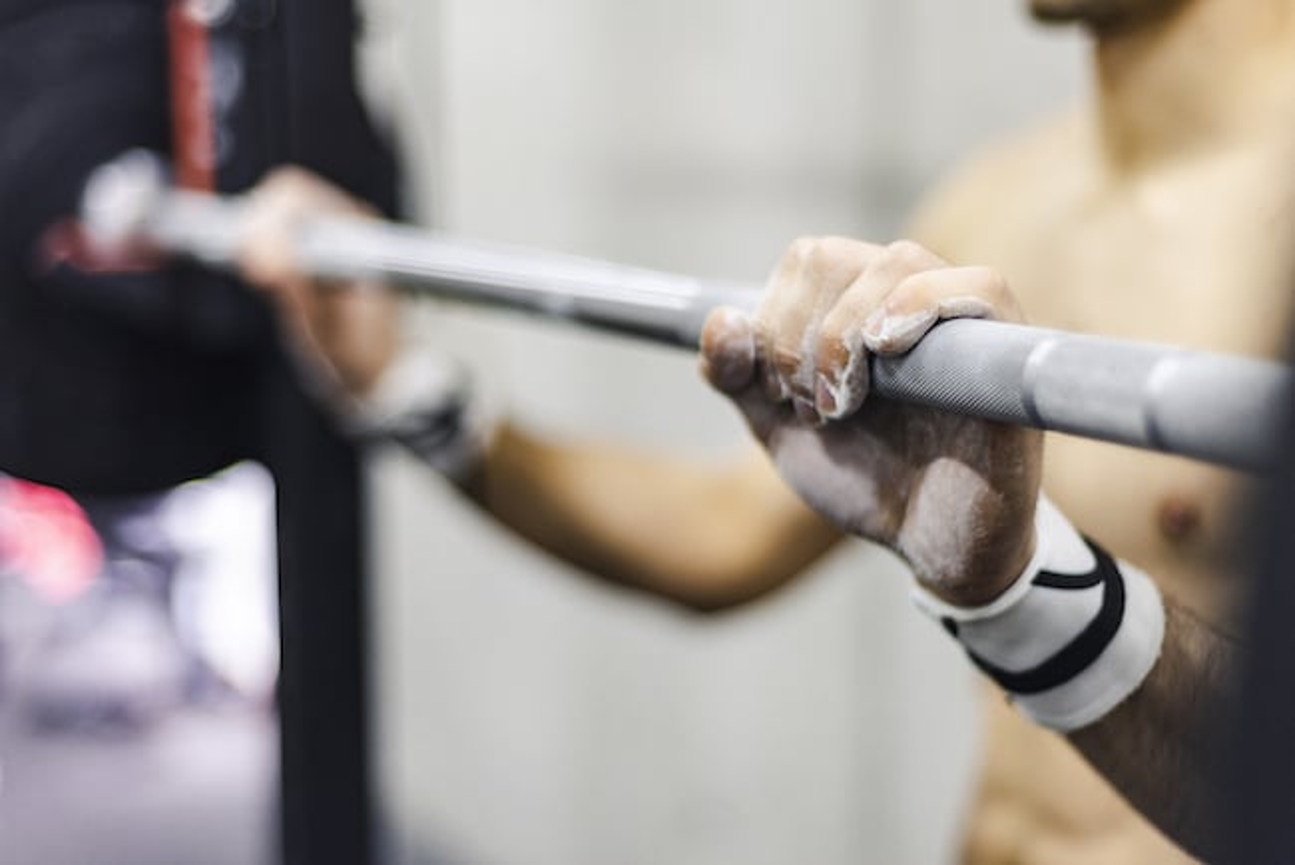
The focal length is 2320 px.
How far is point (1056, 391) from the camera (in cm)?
74.9
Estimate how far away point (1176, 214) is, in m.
1.014
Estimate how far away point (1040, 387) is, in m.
0.755
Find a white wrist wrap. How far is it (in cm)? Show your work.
Location: (1062, 628)
Endpoints: (917, 604), (1162, 632)
Apparent size = √((1162 - 917)² + (632 - 604)²) = 247 px
Physical size ≈ 9.0 cm
Depth = focal length · physical size / apparent size = 2320 · 9.0 / 247 = 84.5 cm
